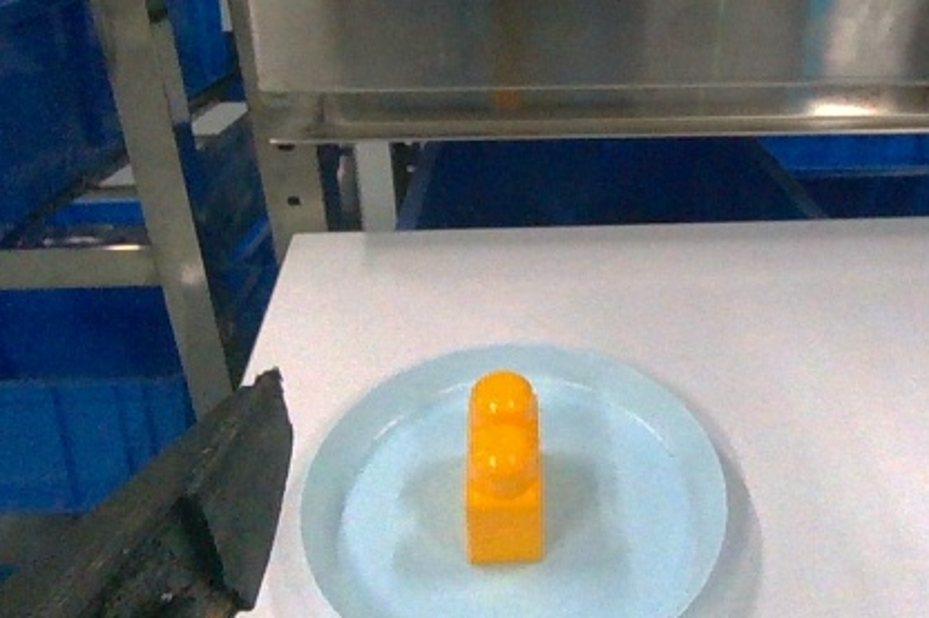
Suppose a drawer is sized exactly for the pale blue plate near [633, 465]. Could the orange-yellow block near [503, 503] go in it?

yes

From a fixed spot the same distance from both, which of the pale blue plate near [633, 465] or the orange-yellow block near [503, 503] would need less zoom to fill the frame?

the pale blue plate

